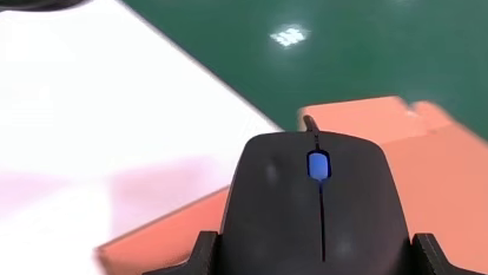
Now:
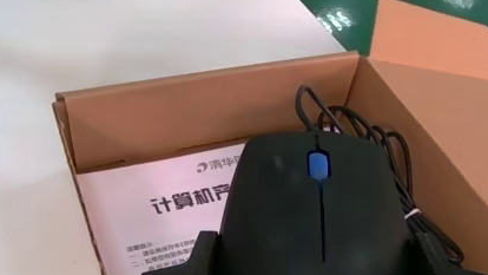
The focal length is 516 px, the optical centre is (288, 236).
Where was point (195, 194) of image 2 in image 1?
out of view
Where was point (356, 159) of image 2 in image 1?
on the gripper
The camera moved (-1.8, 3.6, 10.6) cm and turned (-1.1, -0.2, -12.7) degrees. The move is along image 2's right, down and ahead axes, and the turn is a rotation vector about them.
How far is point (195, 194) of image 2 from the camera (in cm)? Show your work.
Same point in image 1: out of view, so can't triangulate
Depth by eye ≈ 28.7 cm
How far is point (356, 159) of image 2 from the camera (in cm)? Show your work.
Same point in image 1: it moves with the camera, so can't triangulate
Depth by eye ≈ 15.4 cm
